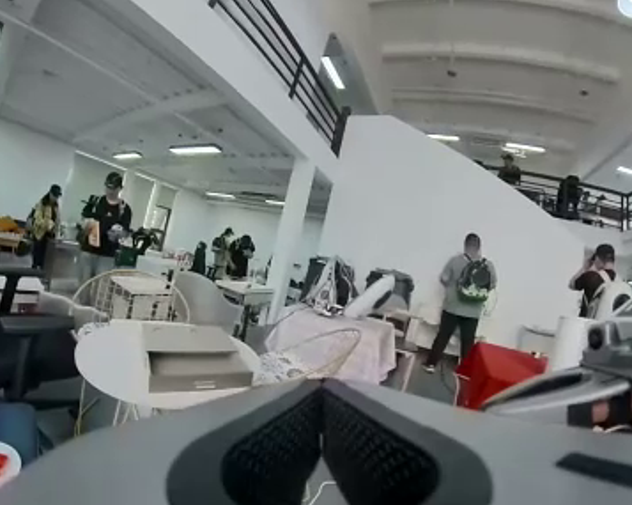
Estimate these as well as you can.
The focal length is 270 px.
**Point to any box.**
<195, 367>

